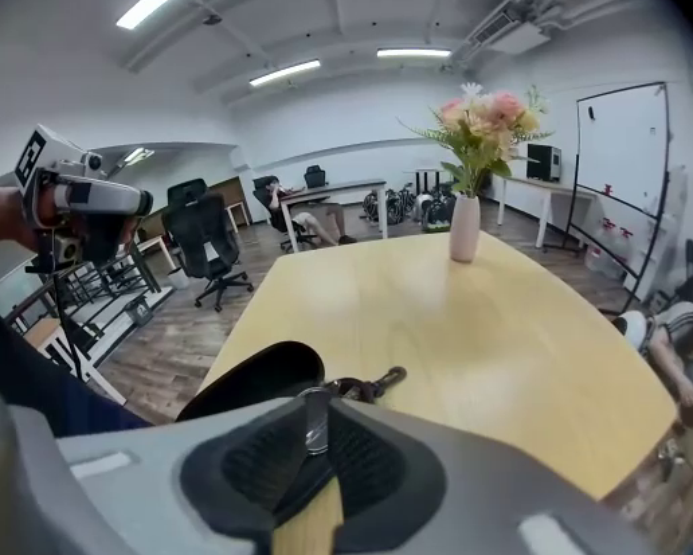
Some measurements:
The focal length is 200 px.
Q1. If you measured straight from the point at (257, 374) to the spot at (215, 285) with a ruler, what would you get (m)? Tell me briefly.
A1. Close to 2.1 meters.

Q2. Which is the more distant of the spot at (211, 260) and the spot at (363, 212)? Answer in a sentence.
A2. The spot at (363, 212) is the farther one.

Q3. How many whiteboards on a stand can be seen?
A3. One

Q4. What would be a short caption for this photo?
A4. Flower vase on a table in a workspace

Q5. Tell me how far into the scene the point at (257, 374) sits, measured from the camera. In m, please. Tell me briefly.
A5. About 0.2 meters.

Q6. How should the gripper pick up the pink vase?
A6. Grip the vase's body gently and keep it upright, staying clear of the petals and leaves.

